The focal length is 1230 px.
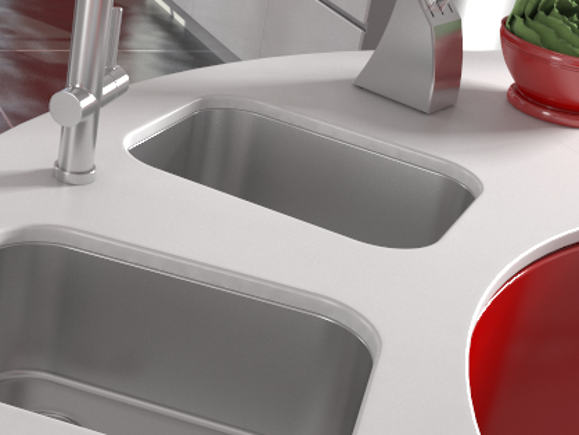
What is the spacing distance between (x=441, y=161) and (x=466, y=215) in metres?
0.17

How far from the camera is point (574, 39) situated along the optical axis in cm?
181

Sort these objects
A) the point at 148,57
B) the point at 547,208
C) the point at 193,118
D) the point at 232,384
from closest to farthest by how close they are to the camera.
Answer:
the point at 232,384
the point at 547,208
the point at 193,118
the point at 148,57

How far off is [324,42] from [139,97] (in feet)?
7.24

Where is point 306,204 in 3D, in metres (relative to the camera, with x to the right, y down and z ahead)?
(0.02, -0.02, 1.75)

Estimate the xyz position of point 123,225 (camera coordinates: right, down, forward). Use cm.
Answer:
(-18, 1, 131)

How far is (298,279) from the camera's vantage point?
1276 millimetres

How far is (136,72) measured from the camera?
431 cm

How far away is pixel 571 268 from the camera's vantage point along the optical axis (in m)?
1.55

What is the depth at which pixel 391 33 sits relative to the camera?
1.79 metres

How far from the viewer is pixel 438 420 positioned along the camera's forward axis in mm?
1092

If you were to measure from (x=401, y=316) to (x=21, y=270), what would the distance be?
0.40m

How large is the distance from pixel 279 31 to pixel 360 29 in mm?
513

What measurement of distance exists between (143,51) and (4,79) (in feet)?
2.16

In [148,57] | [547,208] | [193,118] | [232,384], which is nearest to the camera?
[232,384]

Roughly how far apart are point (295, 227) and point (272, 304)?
142 millimetres

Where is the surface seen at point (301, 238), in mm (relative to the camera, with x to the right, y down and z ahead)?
(12, 23, 1361)

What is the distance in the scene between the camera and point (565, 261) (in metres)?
1.53

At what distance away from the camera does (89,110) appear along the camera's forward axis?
1335 millimetres

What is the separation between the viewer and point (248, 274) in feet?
4.15

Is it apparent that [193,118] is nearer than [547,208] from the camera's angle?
No

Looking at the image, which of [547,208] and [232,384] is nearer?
[232,384]

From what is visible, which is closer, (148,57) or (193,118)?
(193,118)
